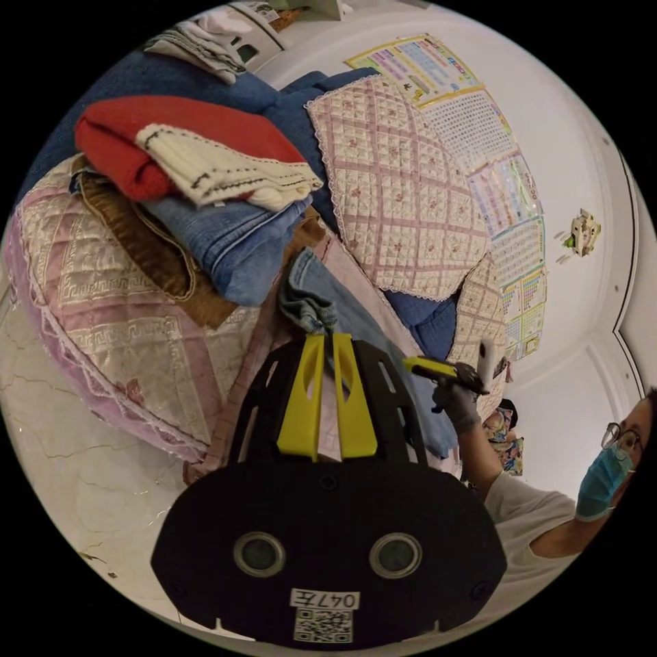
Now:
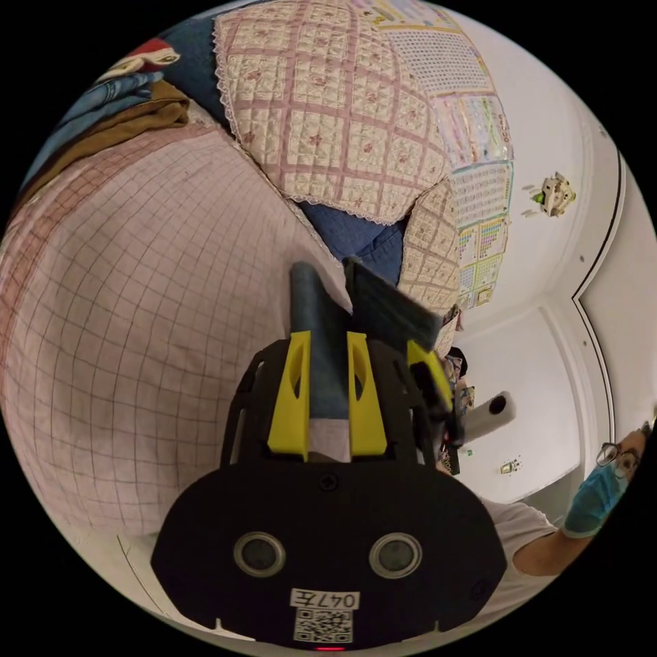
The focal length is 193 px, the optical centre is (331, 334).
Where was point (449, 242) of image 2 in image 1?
[494, 306]
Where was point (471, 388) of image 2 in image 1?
[521, 439]
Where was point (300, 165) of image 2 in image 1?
[387, 265]
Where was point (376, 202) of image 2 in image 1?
[437, 285]
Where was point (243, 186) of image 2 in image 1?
[359, 287]
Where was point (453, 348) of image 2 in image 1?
[504, 400]
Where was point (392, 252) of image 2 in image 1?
[447, 320]
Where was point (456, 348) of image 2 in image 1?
[507, 399]
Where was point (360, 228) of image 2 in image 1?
[424, 306]
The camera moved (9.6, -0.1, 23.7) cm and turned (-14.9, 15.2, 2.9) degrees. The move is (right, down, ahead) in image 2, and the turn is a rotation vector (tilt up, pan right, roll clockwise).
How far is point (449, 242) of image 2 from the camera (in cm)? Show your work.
Same point in image 1: (494, 306)
Lens distortion: too large to triangulate
Depth ≈ 80.9 cm
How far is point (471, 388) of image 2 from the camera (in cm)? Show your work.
Same point in image 1: (521, 439)
Lens distortion: too large to triangulate
Depth ≈ 211.8 cm
